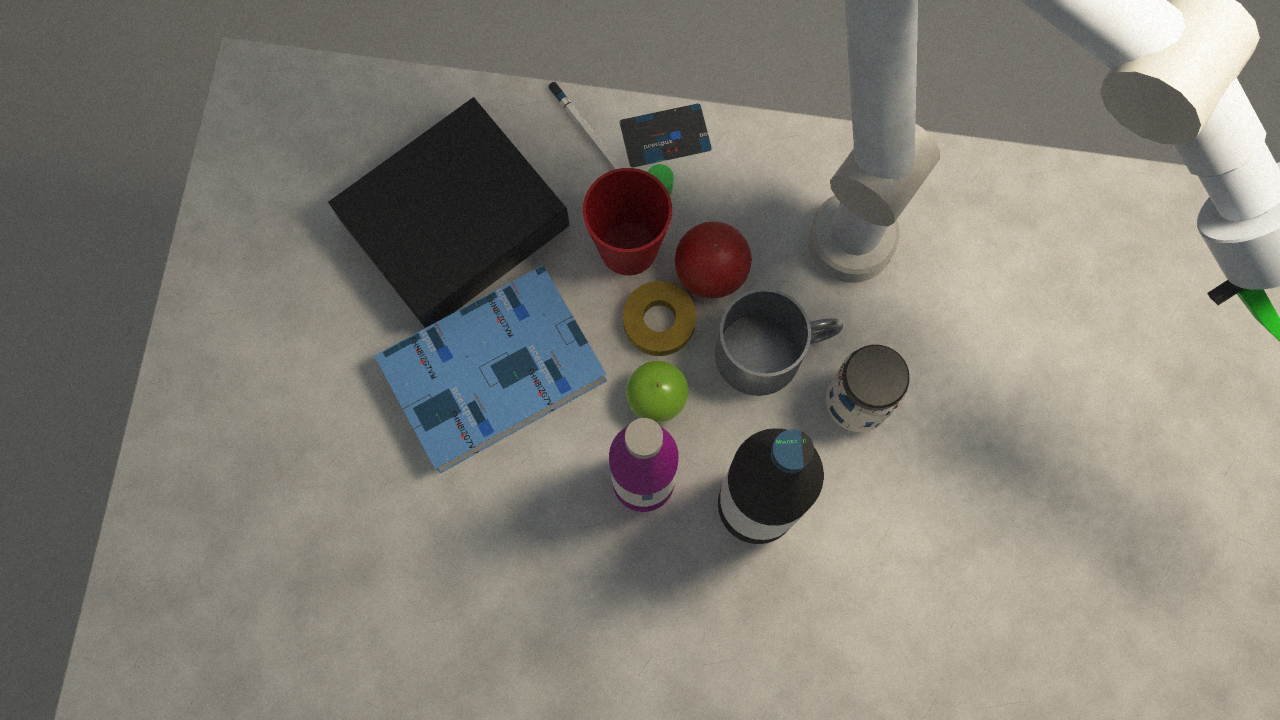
estimated width of the roll of tape = 0.07 m
the bottle at pixel x=643, y=465 depth (from camera) = 1.06 m
the card length estimate = 0.08 m
gripper opening for the card = 0.05 m
Euclidean distance the bottle at pixel x=643, y=465 to the roll of tape at pixel x=659, y=298 = 0.25 m
